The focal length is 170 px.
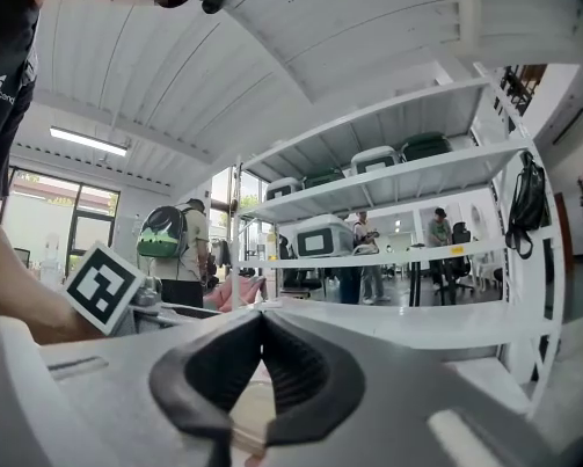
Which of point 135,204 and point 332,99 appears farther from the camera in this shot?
point 135,204

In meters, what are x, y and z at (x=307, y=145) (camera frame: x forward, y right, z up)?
(1.345, 0.148, 0.719)

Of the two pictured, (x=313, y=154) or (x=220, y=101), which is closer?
(x=313, y=154)

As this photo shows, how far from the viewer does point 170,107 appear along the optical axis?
1.704 metres

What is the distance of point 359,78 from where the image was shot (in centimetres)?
158.4

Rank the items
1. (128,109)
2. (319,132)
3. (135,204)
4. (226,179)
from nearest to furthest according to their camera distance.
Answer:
(319,132) → (128,109) → (135,204) → (226,179)

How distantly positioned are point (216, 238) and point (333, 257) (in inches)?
220.28

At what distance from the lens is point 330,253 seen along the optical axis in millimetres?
1038

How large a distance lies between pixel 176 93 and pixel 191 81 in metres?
0.289

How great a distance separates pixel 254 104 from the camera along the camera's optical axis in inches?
77.43

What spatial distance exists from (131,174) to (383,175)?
510.3cm

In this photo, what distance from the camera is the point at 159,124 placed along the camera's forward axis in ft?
6.384

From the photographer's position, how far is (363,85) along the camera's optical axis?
1574 mm

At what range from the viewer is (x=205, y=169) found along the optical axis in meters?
3.204

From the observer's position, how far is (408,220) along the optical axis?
709.4cm

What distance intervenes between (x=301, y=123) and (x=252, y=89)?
0.800 meters

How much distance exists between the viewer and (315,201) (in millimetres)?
1330

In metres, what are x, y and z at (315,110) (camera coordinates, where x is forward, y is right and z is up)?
(1.949, 0.353, 1.549)

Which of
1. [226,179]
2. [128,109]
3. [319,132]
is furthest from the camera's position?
[226,179]

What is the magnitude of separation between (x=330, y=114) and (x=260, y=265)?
208.1 cm

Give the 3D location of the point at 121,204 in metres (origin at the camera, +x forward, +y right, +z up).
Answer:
(3.074, -4.173, 0.681)

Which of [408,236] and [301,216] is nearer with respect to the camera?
[301,216]

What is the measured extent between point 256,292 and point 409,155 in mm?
2042
